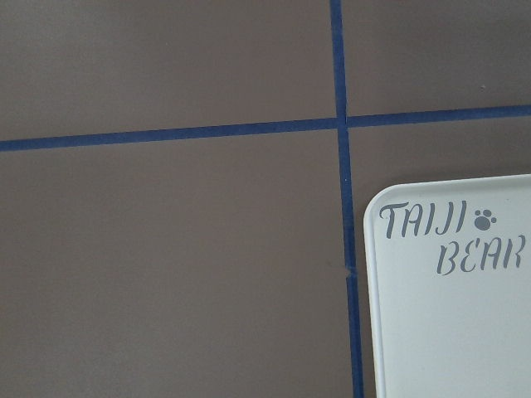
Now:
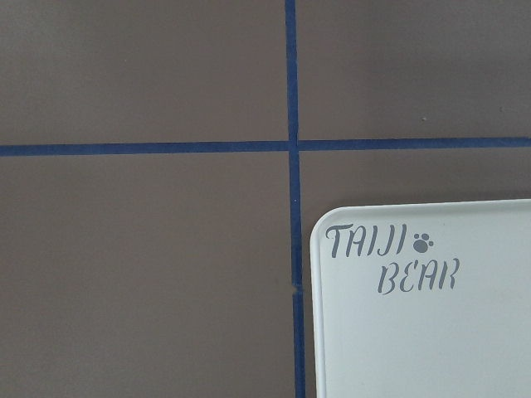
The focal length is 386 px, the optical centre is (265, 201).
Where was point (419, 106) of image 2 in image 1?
[477, 73]
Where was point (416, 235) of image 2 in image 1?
[478, 212]
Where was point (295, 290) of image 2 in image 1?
[349, 273]
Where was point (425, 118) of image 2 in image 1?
[483, 86]
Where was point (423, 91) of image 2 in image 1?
[481, 56]
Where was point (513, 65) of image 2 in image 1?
out of view
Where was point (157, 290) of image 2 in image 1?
[208, 276]
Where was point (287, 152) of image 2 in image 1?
[335, 130]
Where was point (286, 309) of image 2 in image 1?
[340, 293]
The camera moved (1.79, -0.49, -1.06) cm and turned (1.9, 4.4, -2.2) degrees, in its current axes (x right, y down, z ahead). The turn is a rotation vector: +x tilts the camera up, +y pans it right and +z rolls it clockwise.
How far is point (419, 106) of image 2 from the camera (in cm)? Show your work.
Match in image 1: (477, 73)
Lens distortion: small
Corrected for the turn = (477, 73) rotated by (-1.9, -4.4, 2.2) degrees = (442, 99)
Parallax in x = 442 - 419 = 23 px
Pixels from centre = 442 - 265 = 177 px
Depth = (focal length * move right - pixels from centre * move ahead) / parallax = (386 * 1.79 - 177 * (-1.06)) / 23 = (690.94 - (-187.62)) / 23 = 878.56 / 23 = 38.2 cm
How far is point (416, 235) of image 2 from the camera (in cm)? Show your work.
Match in image 1: (478, 212)
Lens distortion: small
Corrected for the turn = (478, 212) rotated by (-1.9, -4.4, 2.2) degrees = (440, 231)
Parallax in x = 440 - 416 = 24 px
Pixels from centre = 440 - 265 = 175 px
Depth = (focal length * move right - pixels from centre * move ahead) / parallax = (386 * 1.79 - 175 * (-1.06)) / 24 = (690.94 - (-185.5)) / 24 = 876.44 / 24 = 36.5 cm
